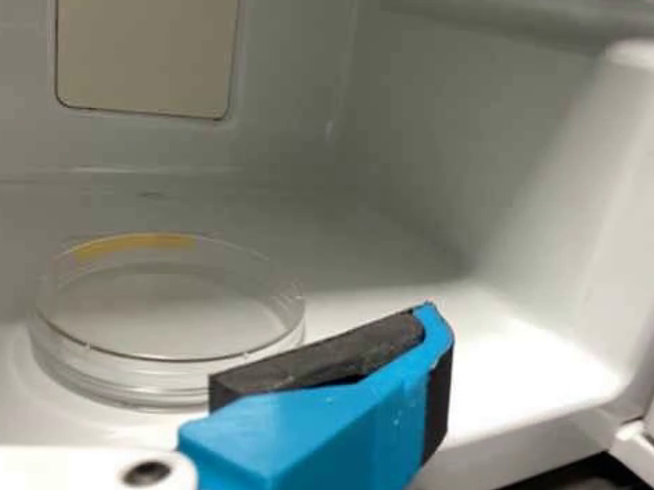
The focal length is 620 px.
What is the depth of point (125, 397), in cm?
19.6
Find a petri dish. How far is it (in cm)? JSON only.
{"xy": [140, 314], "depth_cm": 23.7}
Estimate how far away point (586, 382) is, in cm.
25.5
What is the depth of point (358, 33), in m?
0.406
